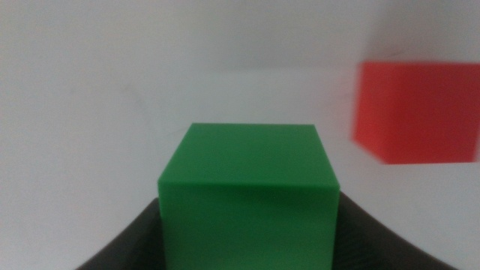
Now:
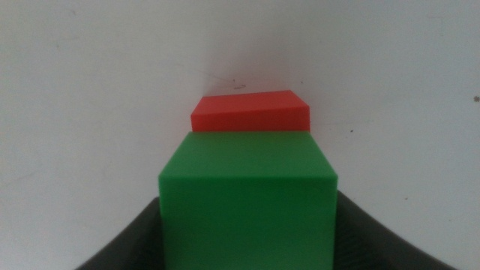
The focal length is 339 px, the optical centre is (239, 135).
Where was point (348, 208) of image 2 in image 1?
on the gripper
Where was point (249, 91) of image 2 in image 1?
[397, 58]
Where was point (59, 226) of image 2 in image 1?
hidden
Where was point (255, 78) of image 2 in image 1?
[405, 47]
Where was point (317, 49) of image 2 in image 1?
[459, 25]
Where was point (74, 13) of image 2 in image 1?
out of view
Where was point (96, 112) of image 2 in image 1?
[261, 70]
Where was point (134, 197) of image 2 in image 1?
hidden
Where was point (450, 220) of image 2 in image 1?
out of view
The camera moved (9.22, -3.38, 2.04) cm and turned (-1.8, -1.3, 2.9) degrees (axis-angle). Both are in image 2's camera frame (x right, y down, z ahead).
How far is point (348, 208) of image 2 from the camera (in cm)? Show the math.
In image 1: it moves with the camera, so can't triangulate
Estimated depth ≈ 10.2 cm
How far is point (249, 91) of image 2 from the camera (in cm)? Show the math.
In image 1: (397, 58)
Lens distortion: small
Corrected for the turn = (397, 58) rotated by (1.8, 1.3, -2.9) degrees = (403, 38)
Parallax in x = 403 - 249 = 154 px
Pixels from centre = 403 - 239 = 164 px
Depth = (focal length × move right - pixels from centre × move ahead) / parallax = (339 × 9.22 - 164 × 2.04) / 154 = (3125.58 - 334.56) / 154 = 2791.02 / 154 = 18.1 cm
